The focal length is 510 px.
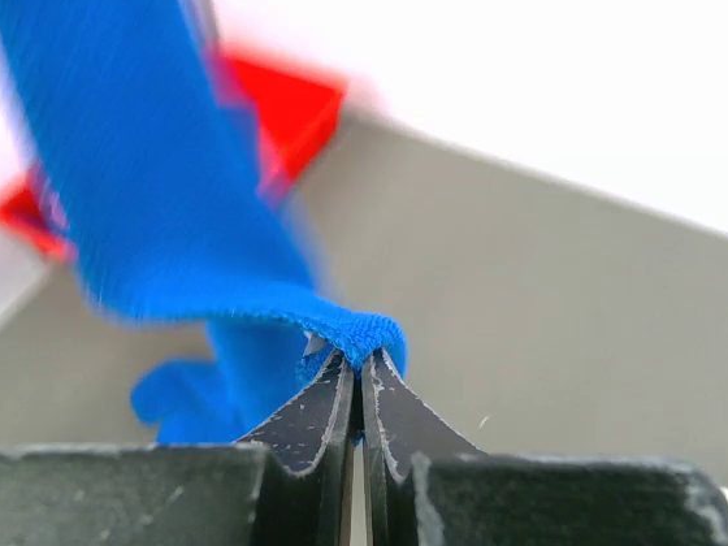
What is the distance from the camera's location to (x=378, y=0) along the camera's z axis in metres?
0.68

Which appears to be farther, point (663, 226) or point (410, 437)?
point (663, 226)

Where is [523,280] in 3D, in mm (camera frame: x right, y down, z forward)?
(211, 10, 672)

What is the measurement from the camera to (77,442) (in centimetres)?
56.3

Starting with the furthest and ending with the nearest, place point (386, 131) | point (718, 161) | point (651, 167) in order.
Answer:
point (386, 131)
point (651, 167)
point (718, 161)

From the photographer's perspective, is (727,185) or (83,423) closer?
(83,423)

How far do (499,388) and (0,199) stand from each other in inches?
26.68

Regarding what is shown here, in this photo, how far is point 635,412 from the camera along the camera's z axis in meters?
0.56

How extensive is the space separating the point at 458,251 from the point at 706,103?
340 mm

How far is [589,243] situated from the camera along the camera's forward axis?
2.314ft

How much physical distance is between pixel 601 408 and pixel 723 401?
0.14 metres

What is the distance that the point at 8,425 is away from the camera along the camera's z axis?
22.70 inches

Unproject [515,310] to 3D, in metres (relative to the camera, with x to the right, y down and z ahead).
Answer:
(0.193, 0.047, 0.645)

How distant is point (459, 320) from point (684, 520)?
62.0 cm

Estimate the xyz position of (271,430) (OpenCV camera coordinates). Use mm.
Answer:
(-15, 26, 82)

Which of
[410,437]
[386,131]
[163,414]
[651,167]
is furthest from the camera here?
[386,131]

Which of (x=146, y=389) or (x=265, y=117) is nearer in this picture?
(x=146, y=389)

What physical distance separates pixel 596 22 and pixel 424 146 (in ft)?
1.03

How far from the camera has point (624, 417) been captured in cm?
56.0

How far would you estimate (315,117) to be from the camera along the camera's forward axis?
2.710 feet

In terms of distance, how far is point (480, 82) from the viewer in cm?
70.5

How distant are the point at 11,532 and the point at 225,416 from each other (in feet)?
1.80

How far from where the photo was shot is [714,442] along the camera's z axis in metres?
0.54
